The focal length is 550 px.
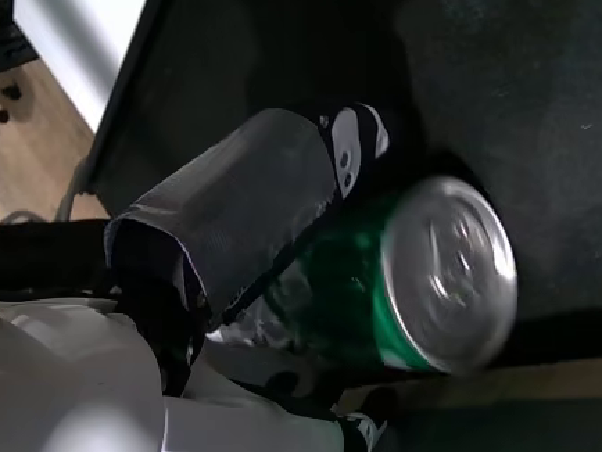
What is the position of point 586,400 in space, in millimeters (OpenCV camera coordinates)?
(80, 49, 155)

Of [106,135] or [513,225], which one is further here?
[106,135]

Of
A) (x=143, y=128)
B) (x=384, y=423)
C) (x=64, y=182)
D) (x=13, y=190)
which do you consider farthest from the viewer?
(x=13, y=190)

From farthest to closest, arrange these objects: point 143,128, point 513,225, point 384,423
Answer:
point 143,128
point 384,423
point 513,225

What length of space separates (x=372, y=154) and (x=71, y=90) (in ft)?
0.811

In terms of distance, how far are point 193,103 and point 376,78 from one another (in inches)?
4.21

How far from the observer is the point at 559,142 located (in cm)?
14.5

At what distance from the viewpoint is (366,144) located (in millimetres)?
146

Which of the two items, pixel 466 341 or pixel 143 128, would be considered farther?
pixel 143 128

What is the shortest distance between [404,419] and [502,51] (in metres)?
0.140

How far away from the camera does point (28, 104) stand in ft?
7.654

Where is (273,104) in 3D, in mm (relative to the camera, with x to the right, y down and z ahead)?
(-11, -47, 214)

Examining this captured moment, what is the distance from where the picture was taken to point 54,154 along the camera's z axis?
2.419 meters

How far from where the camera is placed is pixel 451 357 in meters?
0.157

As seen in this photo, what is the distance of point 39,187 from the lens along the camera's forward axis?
9.301 feet

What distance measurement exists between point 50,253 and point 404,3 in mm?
1263

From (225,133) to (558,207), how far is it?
0.145 metres

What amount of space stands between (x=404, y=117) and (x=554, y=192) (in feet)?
0.162

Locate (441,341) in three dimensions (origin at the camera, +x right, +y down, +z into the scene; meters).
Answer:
(0.040, 0.033, 0.156)

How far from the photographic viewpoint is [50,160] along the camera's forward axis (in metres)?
2.505

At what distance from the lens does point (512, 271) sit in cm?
16.7

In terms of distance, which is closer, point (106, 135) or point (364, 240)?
point (364, 240)

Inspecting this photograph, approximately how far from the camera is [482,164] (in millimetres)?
165
